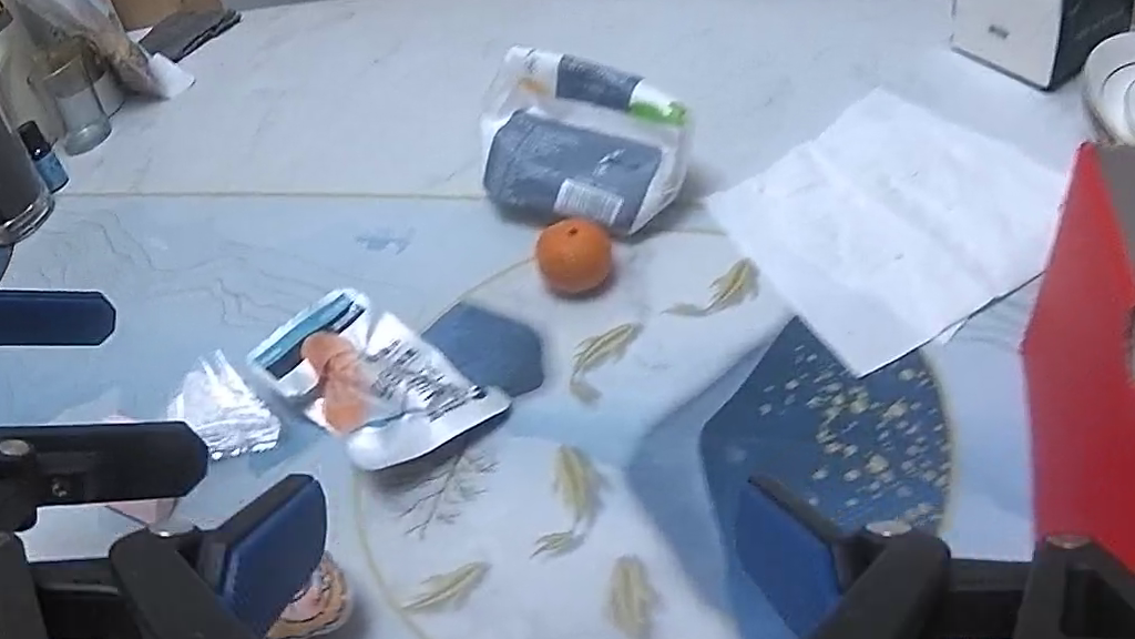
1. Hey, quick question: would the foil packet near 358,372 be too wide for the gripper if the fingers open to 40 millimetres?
Yes.
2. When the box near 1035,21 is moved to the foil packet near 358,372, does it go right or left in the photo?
Left.
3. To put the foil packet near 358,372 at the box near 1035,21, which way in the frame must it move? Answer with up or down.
Up.
